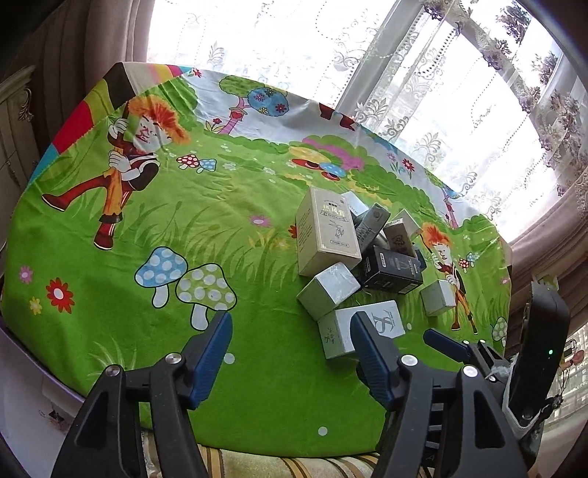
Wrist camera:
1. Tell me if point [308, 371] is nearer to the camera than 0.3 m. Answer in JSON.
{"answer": true}
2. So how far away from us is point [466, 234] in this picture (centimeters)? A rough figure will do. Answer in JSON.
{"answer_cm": 45}
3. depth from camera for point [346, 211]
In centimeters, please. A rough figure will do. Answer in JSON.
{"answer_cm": 26}
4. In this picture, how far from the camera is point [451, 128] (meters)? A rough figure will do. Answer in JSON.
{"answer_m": 0.46}
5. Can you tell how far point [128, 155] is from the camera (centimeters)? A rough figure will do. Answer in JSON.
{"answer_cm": 23}
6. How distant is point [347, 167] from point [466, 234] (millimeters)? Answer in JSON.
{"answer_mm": 358}
